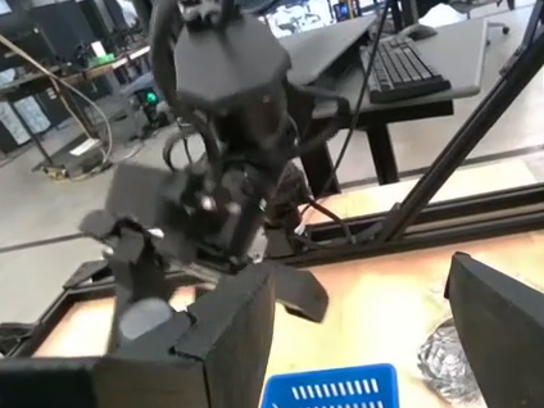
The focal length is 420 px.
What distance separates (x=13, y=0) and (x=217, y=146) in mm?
5327

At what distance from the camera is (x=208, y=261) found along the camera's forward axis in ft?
0.897

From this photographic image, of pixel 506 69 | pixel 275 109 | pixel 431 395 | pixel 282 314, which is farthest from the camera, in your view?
pixel 282 314

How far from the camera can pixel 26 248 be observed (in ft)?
10.612

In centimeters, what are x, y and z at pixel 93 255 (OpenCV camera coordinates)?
(-112.2, 32.9, 278.1)

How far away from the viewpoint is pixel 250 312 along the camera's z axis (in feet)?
0.267

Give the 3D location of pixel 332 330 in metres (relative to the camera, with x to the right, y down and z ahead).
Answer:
(0.068, 0.140, 0.458)

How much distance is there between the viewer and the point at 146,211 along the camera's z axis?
0.784ft

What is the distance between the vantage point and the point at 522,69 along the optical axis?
38.3 centimetres

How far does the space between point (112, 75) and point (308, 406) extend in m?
5.019

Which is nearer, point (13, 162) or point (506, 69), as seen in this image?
point (506, 69)

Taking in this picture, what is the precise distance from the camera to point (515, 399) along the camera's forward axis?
0.236 ft

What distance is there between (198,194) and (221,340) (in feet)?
0.593

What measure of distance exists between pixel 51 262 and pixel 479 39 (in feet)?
9.344

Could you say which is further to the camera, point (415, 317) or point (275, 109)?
point (415, 317)

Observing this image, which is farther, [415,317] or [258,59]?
[415,317]

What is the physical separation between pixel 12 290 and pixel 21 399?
314.7 cm

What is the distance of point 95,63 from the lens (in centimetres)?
465.8

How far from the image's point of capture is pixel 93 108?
186.74 inches

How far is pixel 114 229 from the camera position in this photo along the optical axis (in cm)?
29.4

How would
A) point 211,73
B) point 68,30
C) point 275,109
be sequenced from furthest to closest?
point 68,30 > point 275,109 > point 211,73

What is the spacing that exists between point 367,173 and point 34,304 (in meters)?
2.012

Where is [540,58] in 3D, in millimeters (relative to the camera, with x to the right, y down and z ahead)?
(262, -143, 374)
